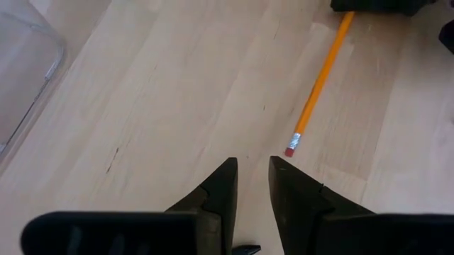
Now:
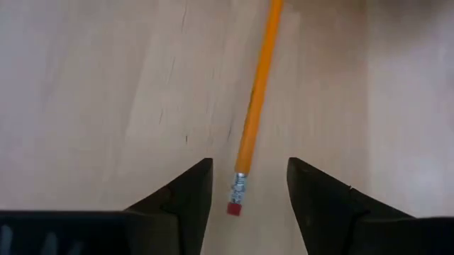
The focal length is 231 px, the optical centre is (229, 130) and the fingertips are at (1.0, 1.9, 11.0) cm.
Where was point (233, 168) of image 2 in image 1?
[293, 130]
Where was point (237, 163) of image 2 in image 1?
[296, 127]
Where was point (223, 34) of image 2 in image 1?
[300, 48]
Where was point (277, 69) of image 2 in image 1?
[331, 78]
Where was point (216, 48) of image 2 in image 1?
[293, 55]
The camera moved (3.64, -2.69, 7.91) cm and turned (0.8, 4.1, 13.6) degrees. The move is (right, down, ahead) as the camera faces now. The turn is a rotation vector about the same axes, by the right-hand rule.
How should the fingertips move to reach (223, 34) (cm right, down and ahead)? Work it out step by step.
In image 1: (300, 48)
Lens distortion: small
Without the rotation = (300, 48) rotated by (-0.8, -4.1, -13.6) degrees = (262, 41)
Parallax in x = 262 - 223 = 39 px
Pixels from centre = 262 - 229 = 33 px
Depth = (focal length * move right - pixels from centre * move ahead) / parallax = (231 * 3.64 - 33 * 7.91) / 39 = (840.84 - 261.03) / 39 = 579.81 / 39 = 14.9 cm
Right of the camera = (x - centre x) * depth / focal length = (223 - 229) * 14.9 / 231 = -0.4 cm
Down from the camera = (y - centre y) * depth / focal length = (34 - 130) * 14.9 / 231 = -6.2 cm
Offset = (right, down, depth) - fingertips = (-0.4, -6.2, 14.9) - (1.0, 1.9, 11.0) = (-1.4, -8.1, 3.9) cm
Between the fingers? no
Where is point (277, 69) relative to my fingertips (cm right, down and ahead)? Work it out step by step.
In image 1: (331, 78)
Lens distortion: small
Without the rotation = (331, 78) rotated by (-0.8, -4.1, -13.6) degrees = (298, 63)
Parallax in x = 298 - 277 = 21 px
Pixels from centre = 298 - 229 = 69 px
Depth = (focal length * move right - pixels from centre * move ahead) / parallax = (231 * 3.64 - 69 * 7.91) / 21 = (840.84 - 545.79) / 21 = 295.05 / 21 = 14.1 cm
Right of the camera = (x - centre x) * depth / focal length = (277 - 229) * 14.1 / 231 = 2.9 cm
Down from the camera = (y - centre y) * depth / focal length = (69 - 130) * 14.1 / 231 = -3.7 cm
Offset = (right, down, depth) - fingertips = (2.9, -3.7, 14.1) - (1.0, 1.9, 11.0) = (1.9, -5.6, 3.1) cm
Between the fingers? no
